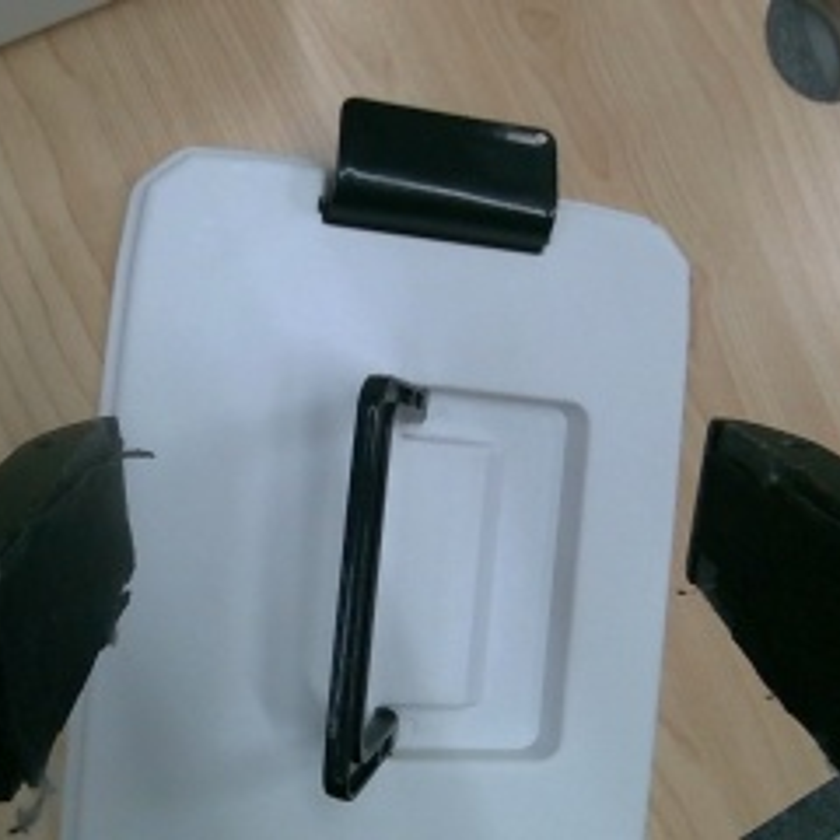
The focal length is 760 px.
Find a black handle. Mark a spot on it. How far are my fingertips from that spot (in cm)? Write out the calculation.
Where the fingertips would meet: pixel (408, 463), depth ≈ 11.2 cm
Black handle: pixel (393, 400), depth ≈ 18.8 cm
Forward = object depth - fingertip depth = 18.8 - 11.2 = 7.6 cm
Right of the fingertips ≈ 0.2 cm
Down from the fingertips ≈ -1.1 cm
Total distance = √(forward² + right² + down²) = √(7.6² + 0.2² + (-1.1)²) = 7.7 cm
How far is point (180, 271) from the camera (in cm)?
21.2
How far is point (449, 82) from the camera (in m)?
0.255
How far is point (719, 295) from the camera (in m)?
0.271
